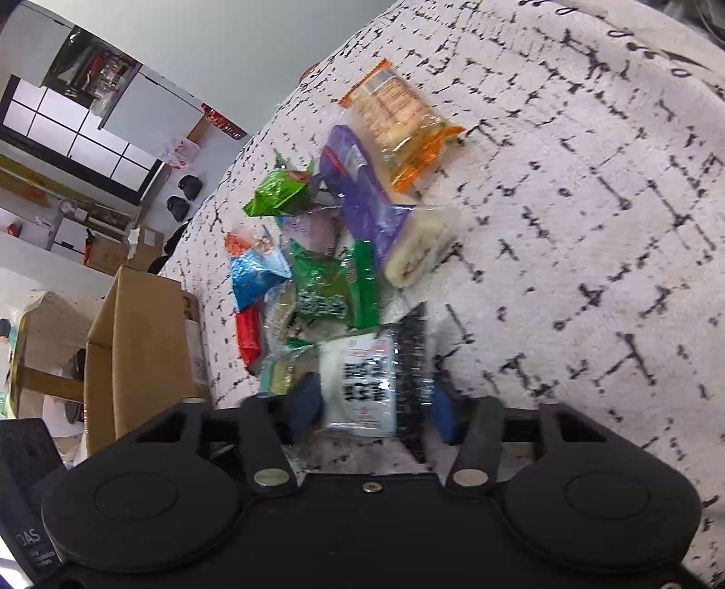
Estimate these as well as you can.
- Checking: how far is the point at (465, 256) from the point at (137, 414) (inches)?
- That's roughly 9.9 in.
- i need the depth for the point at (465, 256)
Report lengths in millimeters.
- It's about 164 mm away.
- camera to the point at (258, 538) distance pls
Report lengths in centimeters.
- Estimated at 4.0 cm.
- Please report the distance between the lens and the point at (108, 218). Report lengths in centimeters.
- It's roughly 232.5 cm from the lens.
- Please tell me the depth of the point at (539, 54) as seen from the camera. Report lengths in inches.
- That's 5.6 in.
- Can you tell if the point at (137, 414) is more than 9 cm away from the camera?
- Yes.
